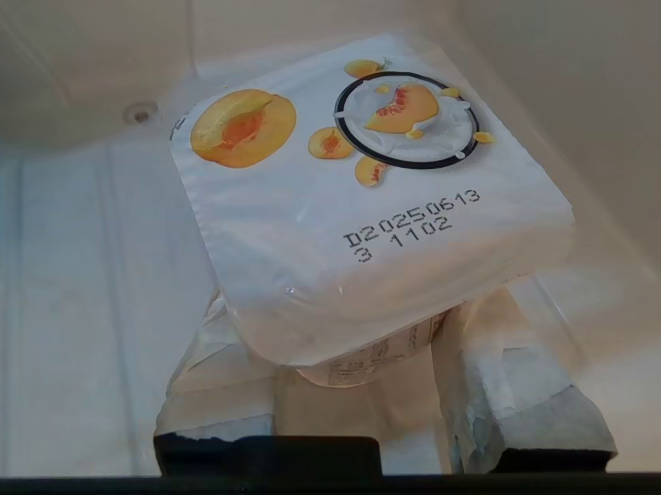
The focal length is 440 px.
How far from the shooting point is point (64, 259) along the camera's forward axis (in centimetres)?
14.4

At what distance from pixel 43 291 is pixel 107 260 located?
0.02 m

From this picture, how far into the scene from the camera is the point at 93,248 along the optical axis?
14.5 centimetres

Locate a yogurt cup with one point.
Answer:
(357, 207)

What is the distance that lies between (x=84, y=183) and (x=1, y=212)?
29mm

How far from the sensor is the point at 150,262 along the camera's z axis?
0.473 feet

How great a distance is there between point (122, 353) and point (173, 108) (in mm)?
100

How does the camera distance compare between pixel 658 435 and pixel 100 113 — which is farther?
pixel 100 113

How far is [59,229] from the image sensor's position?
149 millimetres

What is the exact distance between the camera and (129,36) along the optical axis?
16.4cm

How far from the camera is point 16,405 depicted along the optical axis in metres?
0.12

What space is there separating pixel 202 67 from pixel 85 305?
0.11 m

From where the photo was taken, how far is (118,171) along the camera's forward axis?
0.16m

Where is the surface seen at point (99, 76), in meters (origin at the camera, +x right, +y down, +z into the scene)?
(-0.091, -0.067, 0.173)

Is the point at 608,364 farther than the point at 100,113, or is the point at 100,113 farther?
the point at 100,113

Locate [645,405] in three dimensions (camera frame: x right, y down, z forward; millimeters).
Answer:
(89, 45, 129)

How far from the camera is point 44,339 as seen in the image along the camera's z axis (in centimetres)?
13.2
